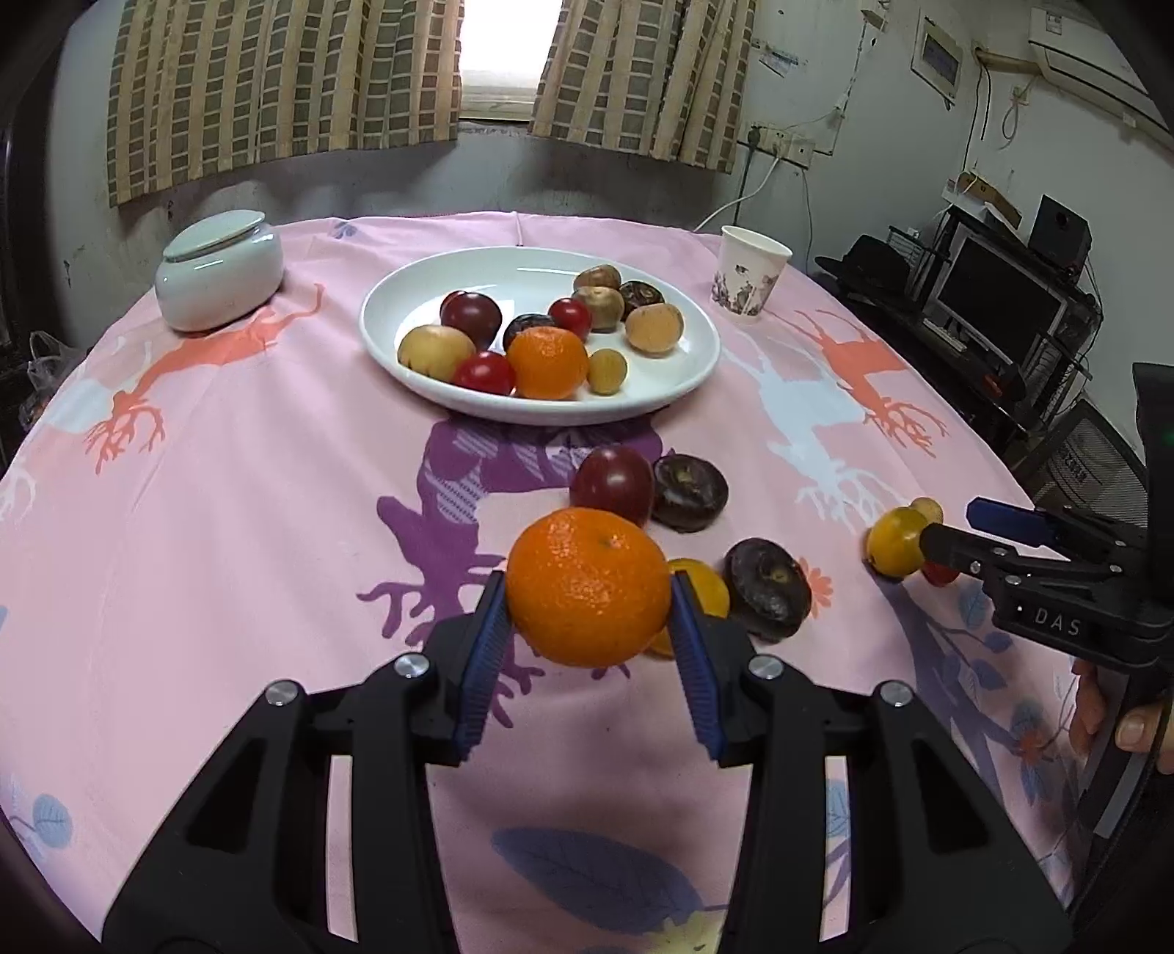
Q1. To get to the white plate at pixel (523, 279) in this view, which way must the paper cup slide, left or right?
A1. left

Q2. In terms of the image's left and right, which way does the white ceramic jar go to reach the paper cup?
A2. right

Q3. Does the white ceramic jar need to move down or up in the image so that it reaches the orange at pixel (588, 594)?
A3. down

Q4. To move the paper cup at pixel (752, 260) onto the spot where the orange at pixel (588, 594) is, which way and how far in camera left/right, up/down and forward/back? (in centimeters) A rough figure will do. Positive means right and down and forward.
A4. (-15, 22, -26)

